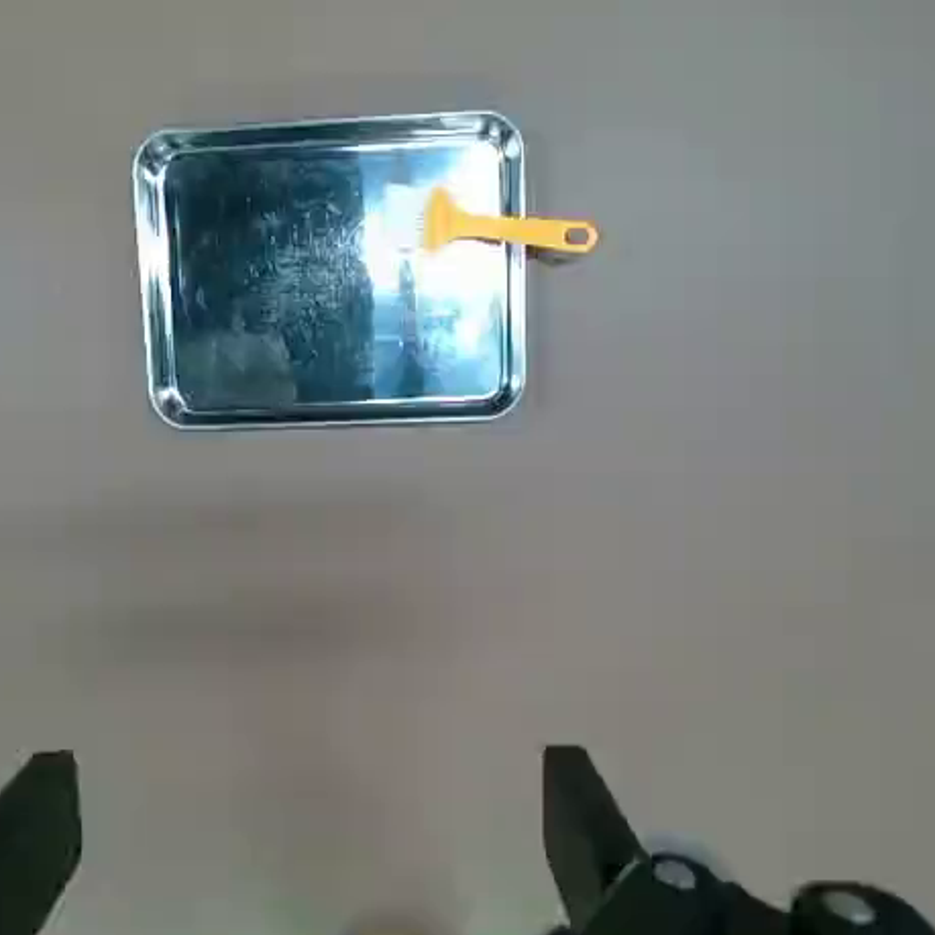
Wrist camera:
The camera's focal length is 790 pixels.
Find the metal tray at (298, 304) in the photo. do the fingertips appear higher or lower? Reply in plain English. In the photo, the fingertips appear lower than the metal tray at (298, 304).
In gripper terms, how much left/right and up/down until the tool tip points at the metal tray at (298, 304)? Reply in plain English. You'd go 38 millimetres to the left and 128 millimetres up.
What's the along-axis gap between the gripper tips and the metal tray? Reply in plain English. Approx. 424 millimetres.
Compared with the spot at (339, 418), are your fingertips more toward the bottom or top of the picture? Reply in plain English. The fingertips are nearer the bottom of the picture than the spot at (339, 418).
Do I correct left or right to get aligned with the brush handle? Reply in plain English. The answer is right.
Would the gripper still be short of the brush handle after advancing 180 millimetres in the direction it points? Yes.
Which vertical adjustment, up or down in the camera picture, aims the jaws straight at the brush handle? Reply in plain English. Up, toward the brush handle.
